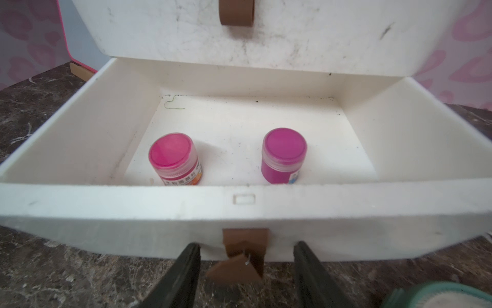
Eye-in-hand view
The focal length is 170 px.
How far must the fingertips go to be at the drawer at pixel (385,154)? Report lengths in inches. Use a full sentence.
From the end effector fingertips to the drawer at pixel (385,154) it is 5.6 in.
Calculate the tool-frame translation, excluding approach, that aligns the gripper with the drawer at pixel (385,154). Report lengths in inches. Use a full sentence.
To line the gripper up with the drawer at pixel (385,154) in its own frame, it should move 4.7 in right and 0.9 in up.
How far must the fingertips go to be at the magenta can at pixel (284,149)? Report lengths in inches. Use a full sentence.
From the end effector fingertips to the magenta can at pixel (284,149) it is 2.7 in.
